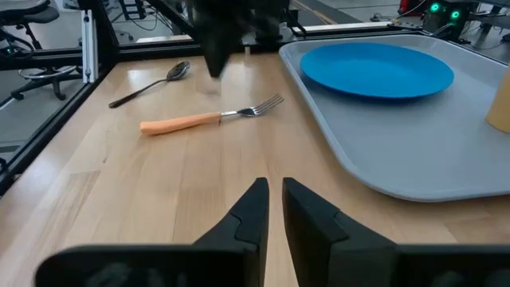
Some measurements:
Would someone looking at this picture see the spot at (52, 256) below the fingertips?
yes
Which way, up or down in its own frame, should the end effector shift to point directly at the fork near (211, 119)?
down
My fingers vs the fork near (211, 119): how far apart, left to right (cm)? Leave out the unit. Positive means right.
-7.0
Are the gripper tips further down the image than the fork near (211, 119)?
yes
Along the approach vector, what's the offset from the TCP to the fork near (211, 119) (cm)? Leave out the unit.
25.7
